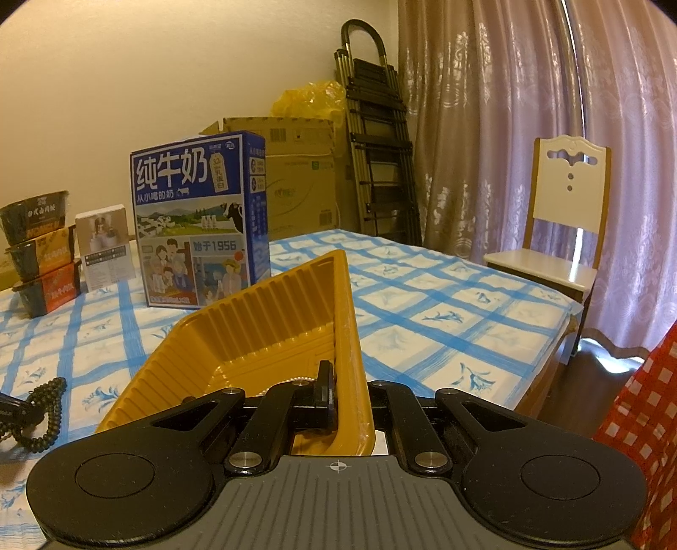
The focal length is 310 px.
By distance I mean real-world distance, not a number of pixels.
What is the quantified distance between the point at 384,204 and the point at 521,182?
30.36 inches

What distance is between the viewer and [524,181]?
48.99 inches

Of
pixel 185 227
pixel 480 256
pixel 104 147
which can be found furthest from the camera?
pixel 480 256

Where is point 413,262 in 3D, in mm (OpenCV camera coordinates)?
(182, -71, 745)

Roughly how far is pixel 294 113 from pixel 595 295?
1.593 m

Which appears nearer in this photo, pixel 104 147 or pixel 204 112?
pixel 104 147

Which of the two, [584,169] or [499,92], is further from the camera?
[499,92]

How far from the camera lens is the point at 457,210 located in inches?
64.24

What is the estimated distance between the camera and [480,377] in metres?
0.316

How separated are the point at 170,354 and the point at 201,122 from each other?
4.209 feet

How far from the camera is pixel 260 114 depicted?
4.251 ft

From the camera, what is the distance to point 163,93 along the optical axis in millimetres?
1003

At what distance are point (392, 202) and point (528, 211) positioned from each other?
2.630ft

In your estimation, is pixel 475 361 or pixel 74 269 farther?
pixel 74 269

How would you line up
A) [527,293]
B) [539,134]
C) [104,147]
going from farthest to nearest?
[539,134]
[104,147]
[527,293]

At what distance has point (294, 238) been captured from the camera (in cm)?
99.6

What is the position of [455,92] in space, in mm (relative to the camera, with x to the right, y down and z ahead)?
(637, -1084, 1373)

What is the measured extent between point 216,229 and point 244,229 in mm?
48

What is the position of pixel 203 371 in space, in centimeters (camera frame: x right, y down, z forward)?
(-13.2, 7.7, 28.5)

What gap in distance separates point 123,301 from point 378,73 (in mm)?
1817

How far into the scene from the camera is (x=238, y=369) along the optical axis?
29.6 cm

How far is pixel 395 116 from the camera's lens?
1684 mm

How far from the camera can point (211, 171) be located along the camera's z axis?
1.383 ft
